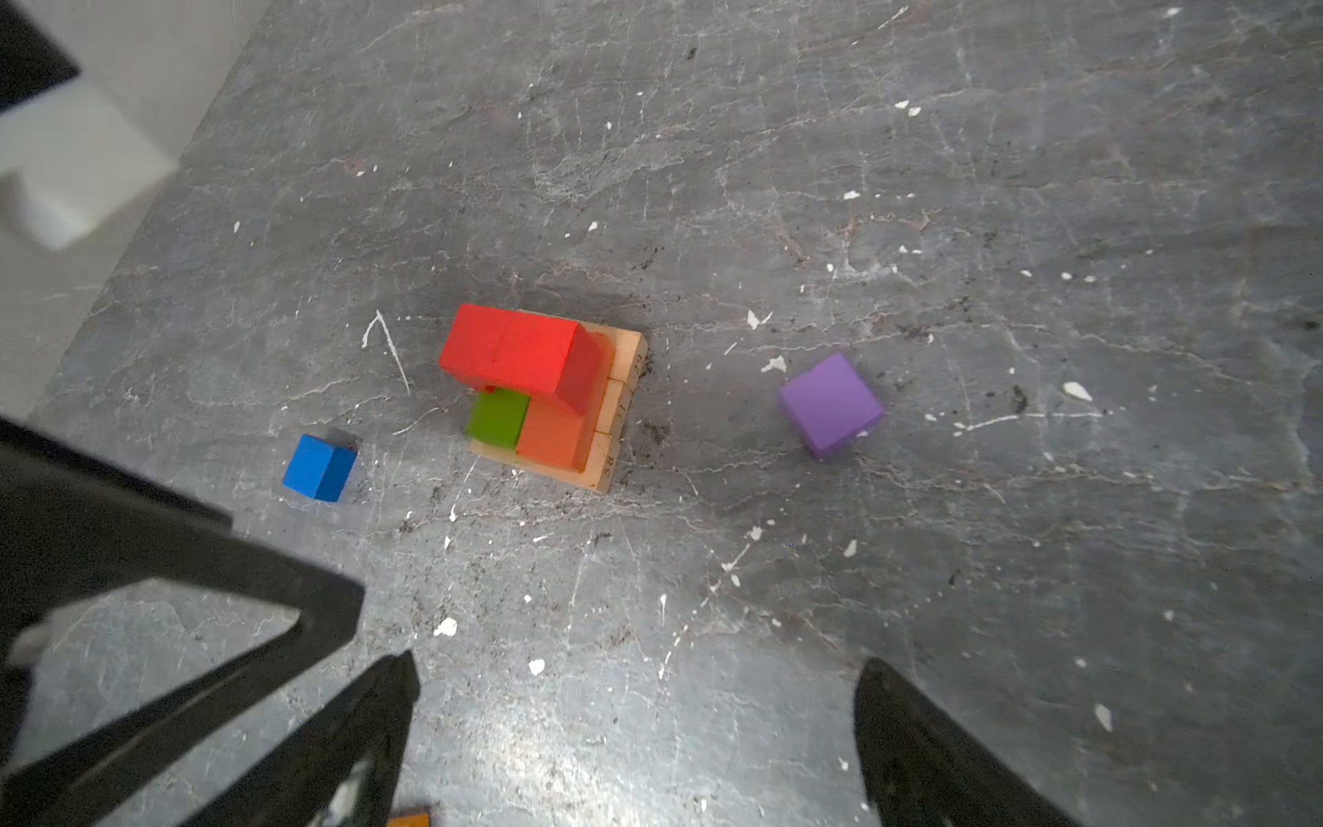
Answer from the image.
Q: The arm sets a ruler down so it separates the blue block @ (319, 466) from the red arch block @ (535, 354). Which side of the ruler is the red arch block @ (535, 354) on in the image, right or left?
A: right
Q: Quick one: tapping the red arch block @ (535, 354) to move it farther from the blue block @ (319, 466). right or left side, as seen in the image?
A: left
